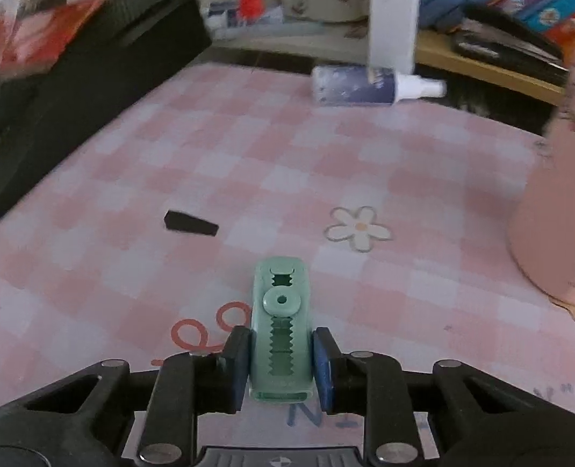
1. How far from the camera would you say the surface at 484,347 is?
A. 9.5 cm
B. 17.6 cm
B.
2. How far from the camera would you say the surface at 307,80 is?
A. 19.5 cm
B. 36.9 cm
B.
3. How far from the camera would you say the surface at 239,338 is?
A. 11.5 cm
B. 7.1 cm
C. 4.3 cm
A.
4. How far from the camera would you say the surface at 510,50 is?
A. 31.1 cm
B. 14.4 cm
A.
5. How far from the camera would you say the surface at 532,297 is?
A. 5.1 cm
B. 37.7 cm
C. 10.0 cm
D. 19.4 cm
D.
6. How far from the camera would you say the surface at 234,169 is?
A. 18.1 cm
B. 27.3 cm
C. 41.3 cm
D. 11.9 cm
B.
